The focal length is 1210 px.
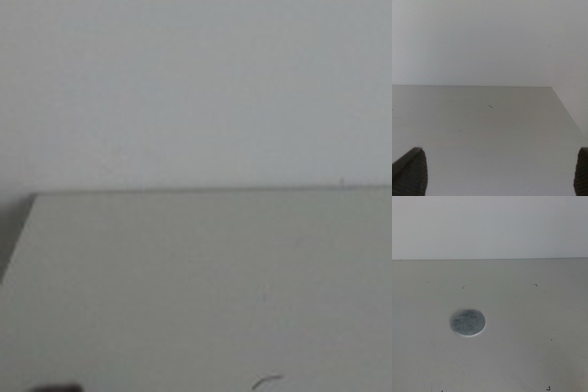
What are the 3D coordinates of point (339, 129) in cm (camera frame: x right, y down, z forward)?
(7.7, -3.6, 66.6)

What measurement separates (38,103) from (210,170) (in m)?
0.10

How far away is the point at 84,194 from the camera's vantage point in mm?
722

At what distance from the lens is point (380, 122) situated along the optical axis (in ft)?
2.16

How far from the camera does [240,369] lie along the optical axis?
0.59m

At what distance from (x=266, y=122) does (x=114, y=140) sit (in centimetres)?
8.6

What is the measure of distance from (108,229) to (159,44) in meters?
0.11

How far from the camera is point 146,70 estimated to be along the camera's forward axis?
2.167ft

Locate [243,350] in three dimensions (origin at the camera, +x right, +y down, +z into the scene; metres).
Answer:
(0.023, 0.075, 0.601)

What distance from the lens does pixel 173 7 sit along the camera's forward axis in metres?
0.63

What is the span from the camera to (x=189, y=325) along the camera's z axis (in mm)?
621

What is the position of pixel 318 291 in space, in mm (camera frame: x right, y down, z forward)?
(61, 49, 626)

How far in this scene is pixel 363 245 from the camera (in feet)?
2.13

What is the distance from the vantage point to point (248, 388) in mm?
581

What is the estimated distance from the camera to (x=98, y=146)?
2.292 feet
